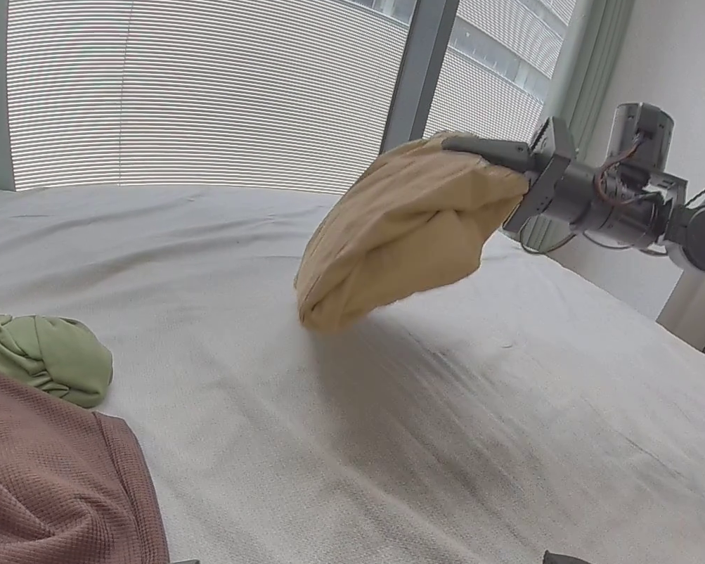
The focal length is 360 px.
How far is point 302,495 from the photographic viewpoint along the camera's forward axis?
0.213m

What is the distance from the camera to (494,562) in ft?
0.602

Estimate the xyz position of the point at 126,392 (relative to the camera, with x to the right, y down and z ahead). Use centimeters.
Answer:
(-18.7, 8.1, 26.3)

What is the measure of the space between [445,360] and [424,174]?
220 millimetres

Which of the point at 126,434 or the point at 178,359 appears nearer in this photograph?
the point at 126,434

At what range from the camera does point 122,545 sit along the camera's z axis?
140 mm

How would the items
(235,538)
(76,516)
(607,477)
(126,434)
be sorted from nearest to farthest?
(76,516)
(235,538)
(126,434)
(607,477)

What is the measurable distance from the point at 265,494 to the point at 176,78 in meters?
1.249

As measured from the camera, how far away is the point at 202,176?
1.210m

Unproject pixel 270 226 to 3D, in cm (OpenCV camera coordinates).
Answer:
(-16.4, -11.7, 75.2)

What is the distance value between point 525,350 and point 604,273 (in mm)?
1725

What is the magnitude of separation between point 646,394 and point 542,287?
426mm

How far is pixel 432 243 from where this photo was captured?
0.849ft

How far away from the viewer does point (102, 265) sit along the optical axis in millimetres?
447

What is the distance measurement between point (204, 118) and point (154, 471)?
120.2 centimetres

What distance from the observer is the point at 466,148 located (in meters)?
0.305

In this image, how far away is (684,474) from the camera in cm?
29.2

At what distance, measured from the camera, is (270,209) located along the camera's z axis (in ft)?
2.997

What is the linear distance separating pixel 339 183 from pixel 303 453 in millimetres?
1373

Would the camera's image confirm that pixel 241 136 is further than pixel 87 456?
Yes

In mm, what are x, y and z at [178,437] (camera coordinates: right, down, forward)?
(-130, 107, 235)

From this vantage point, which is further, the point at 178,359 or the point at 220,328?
the point at 220,328

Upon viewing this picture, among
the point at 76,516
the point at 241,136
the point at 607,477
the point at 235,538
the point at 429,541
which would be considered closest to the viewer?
the point at 76,516
